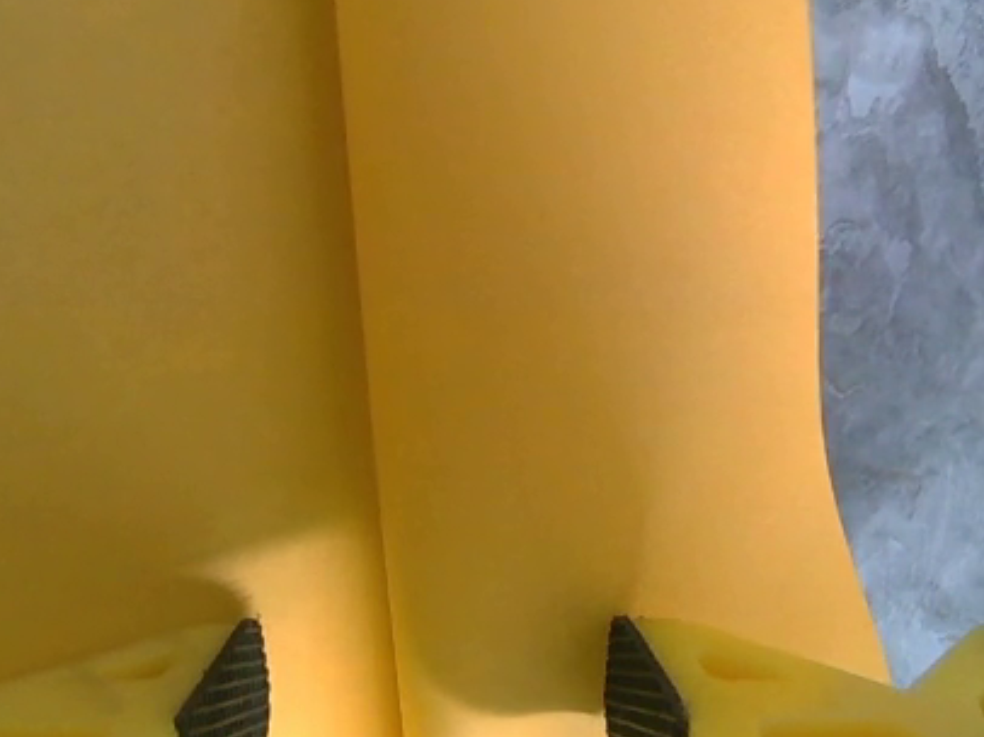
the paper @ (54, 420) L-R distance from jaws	Left: 0.028 meters.
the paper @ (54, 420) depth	0.071 meters.
